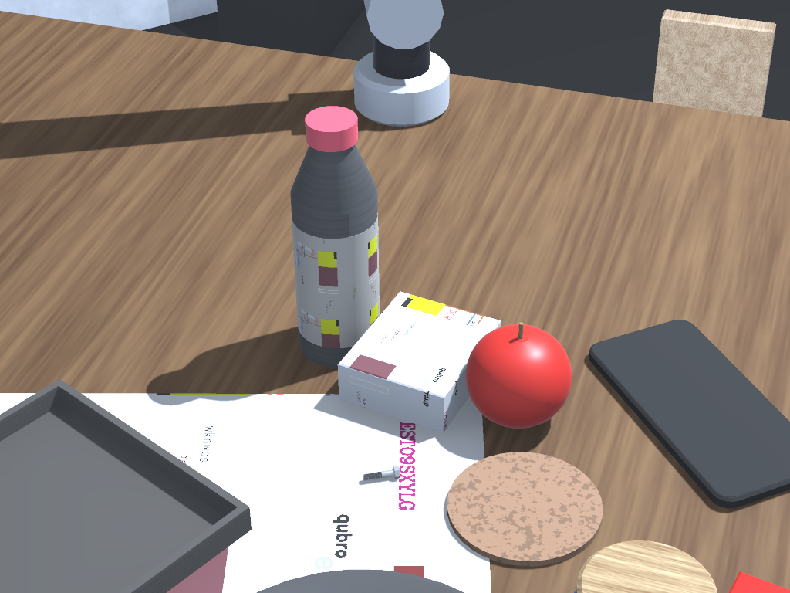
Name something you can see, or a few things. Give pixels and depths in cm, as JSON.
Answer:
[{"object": "phone", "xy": [700, 410], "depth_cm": 90.0}, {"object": "bottle", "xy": [334, 238], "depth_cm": 89.1}]

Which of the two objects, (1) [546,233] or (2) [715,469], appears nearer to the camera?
(2) [715,469]

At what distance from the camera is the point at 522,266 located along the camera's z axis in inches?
40.70

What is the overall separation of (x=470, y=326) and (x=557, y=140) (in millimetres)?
283

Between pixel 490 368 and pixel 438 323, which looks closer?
pixel 490 368

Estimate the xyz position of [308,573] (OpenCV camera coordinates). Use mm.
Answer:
(-46, 146, 809)

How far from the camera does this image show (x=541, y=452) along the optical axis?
0.88m

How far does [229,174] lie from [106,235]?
0.367 feet

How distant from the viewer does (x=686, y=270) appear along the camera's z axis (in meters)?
1.03

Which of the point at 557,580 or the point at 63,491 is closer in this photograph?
the point at 557,580

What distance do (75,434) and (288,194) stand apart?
28.6cm

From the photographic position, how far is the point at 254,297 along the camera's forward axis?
1008 millimetres

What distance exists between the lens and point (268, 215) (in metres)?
1.09

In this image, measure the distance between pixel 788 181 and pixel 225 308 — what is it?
425mm

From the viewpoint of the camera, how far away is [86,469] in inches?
34.27

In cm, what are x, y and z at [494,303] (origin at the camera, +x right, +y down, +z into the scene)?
(6.5, 0.4, 100.1)

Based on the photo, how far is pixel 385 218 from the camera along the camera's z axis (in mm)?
1083

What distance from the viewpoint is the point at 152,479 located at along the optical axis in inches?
33.99
